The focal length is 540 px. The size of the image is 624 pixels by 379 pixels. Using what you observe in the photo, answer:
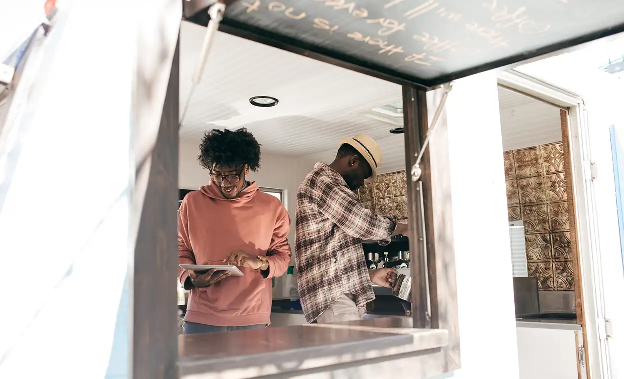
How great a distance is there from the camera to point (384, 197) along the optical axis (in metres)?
5.39

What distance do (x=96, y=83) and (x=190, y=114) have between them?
117 inches

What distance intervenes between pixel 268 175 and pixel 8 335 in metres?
4.31

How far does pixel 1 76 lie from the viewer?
3.92 ft

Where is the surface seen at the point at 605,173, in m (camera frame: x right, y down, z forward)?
(1.46, -0.08, 2.68)

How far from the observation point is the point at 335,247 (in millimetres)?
1834

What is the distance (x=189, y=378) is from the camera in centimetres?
73

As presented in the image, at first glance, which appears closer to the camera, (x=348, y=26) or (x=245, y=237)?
(x=348, y=26)

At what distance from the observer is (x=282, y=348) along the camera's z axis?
2.91 ft

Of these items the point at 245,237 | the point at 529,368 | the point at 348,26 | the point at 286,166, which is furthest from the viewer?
the point at 286,166

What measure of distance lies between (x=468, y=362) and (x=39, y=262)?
3.37 ft

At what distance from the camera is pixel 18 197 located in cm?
98

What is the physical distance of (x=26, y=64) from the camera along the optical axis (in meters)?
1.16

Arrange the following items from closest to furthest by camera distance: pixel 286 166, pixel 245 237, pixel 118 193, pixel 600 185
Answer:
pixel 118 193, pixel 245 237, pixel 600 185, pixel 286 166

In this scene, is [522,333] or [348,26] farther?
[522,333]

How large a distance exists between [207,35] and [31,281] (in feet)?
1.68

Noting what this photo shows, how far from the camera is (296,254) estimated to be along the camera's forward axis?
1934mm

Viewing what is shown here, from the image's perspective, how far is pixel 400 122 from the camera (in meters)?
4.08

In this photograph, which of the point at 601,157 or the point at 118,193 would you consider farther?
the point at 601,157

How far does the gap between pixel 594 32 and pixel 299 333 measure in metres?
0.79

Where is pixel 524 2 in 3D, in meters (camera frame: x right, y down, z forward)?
(0.32, -0.28, 0.82)

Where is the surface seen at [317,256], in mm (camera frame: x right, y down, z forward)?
(18, 229, 1850)

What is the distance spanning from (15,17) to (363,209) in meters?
1.07
